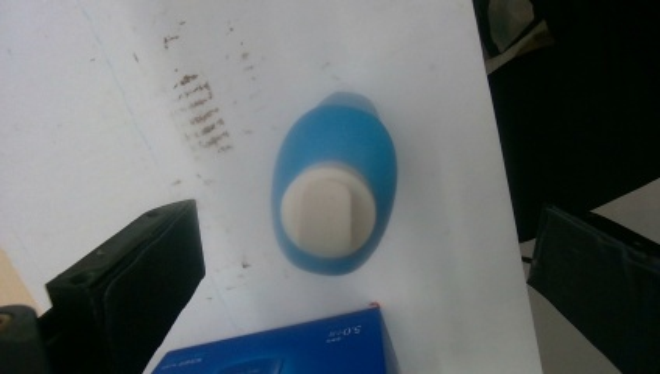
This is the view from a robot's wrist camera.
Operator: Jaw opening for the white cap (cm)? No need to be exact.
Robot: 3 centimeters
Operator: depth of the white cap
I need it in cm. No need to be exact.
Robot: 10 centimeters
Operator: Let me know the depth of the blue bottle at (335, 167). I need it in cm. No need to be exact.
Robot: 11 centimeters
